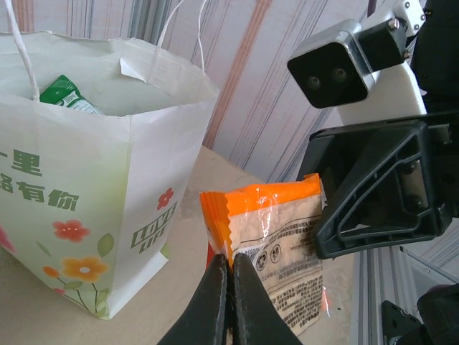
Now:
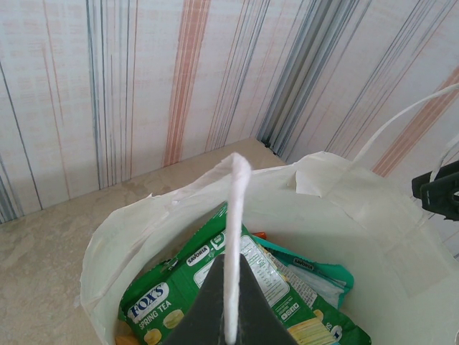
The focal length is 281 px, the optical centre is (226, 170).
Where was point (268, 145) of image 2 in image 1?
hidden
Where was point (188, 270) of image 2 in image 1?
hidden
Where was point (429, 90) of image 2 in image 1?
[239, 34]
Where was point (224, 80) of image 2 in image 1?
[69, 27]
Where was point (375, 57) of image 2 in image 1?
[200, 11]
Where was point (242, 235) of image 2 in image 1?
[78, 101]
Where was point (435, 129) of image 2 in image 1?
[249, 63]
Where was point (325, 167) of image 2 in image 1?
[138, 52]
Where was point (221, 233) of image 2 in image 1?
[59, 101]
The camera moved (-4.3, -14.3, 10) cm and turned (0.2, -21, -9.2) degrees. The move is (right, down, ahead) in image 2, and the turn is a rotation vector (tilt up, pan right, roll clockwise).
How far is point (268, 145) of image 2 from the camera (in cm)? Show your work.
In image 1: hidden, so can't triangulate
Estimated depth ≈ 73.0 cm
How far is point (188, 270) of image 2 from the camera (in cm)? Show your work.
In image 1: hidden, so can't triangulate
Estimated depth ≈ 22.9 cm
